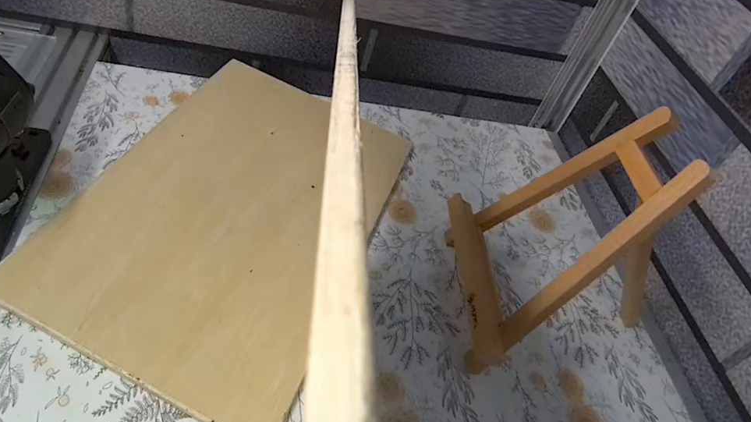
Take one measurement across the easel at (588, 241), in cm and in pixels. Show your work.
True span ≈ 22.0 cm
Opposite edges: (466, 294), (700, 194)
Span in pixels = √((700 − 466)² + (294 − 194)²) = 254 px
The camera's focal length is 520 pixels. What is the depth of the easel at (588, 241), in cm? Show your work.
Distance from the camera = focal length × true span ÷ span in pixels = 520 × 22.0 ÷ 254 = 45.0 cm
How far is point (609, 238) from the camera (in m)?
0.46
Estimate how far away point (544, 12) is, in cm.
79.9
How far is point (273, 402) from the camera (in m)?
0.46
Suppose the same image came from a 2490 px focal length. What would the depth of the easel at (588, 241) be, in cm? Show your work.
Distance from the camera = focal length × true span ÷ span in pixels = 2490 × 22.0 ÷ 254 = 215.7 cm
